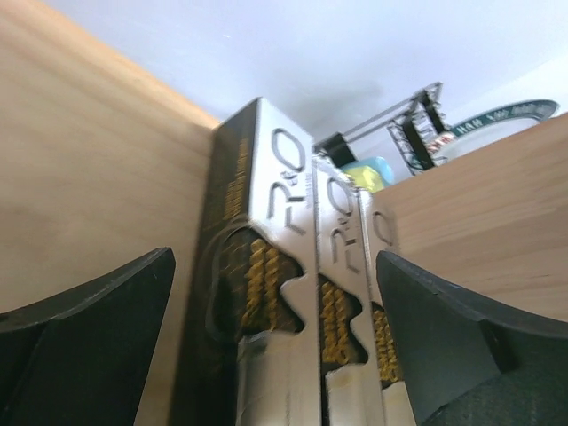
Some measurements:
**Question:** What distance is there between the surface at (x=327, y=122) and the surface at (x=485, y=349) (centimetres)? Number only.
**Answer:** 61.7

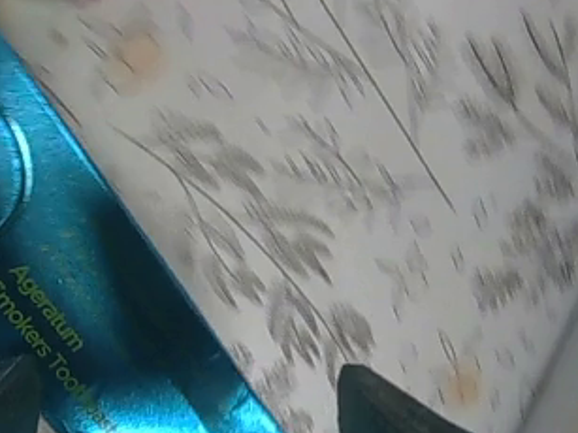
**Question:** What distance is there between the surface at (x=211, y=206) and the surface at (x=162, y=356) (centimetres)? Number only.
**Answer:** 6.2

